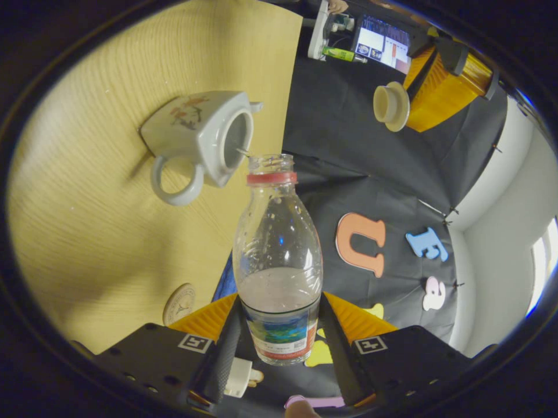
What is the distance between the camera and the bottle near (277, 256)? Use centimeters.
10.1 cm
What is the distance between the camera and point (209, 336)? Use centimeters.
7.4 cm
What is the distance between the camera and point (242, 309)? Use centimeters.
12.1 cm
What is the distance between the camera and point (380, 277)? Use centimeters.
67.5 cm
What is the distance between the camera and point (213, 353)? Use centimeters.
5.8 cm
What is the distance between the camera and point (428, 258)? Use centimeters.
71.9 cm
